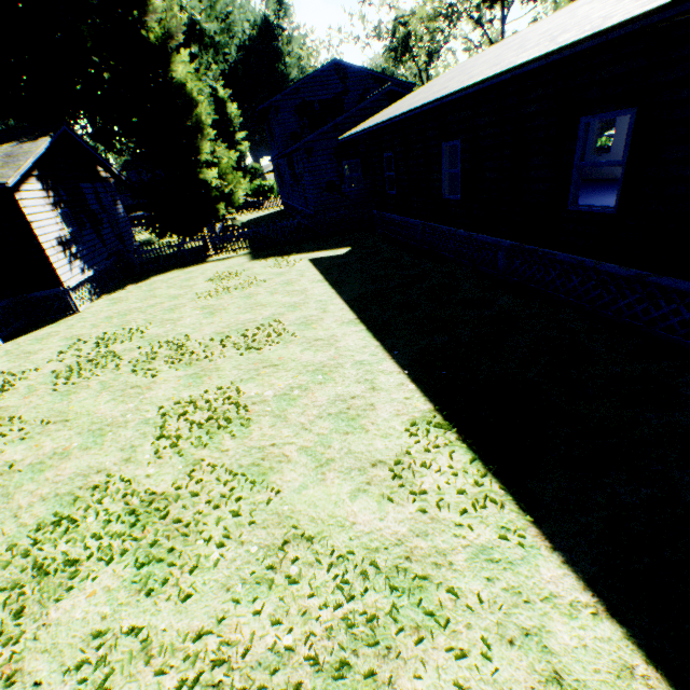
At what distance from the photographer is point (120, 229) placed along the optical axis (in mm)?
19109

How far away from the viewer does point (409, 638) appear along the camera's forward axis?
283 cm

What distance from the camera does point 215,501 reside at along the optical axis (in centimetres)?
435

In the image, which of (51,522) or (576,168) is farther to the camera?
(576,168)

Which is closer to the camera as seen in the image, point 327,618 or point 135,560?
point 327,618

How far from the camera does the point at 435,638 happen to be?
2.81 metres

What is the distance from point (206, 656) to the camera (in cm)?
294

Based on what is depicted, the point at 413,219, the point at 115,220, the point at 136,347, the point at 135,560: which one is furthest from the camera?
the point at 115,220

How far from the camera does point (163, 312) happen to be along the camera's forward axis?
38.2 feet

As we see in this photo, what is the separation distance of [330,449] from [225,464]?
1507 mm

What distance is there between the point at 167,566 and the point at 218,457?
1536 millimetres

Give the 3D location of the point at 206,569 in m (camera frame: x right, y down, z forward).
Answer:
(-1.45, 2.35, 3.60)

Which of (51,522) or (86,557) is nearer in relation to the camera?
(86,557)

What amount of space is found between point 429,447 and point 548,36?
8.45 metres

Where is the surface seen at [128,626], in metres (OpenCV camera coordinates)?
(-1.98, 2.58, 3.16)

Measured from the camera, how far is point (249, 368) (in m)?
7.29

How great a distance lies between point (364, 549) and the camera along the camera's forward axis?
3.54 meters

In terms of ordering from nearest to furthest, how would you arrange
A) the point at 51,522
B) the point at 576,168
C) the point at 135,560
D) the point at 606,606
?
the point at 606,606 → the point at 135,560 → the point at 51,522 → the point at 576,168

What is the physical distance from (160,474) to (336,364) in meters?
3.47

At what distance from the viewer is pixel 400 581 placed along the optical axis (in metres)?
3.22

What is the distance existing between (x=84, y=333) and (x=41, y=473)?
7003 millimetres

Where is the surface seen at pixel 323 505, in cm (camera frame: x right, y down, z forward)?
(-25, 189, 407)

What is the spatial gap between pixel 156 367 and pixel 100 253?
38.2ft
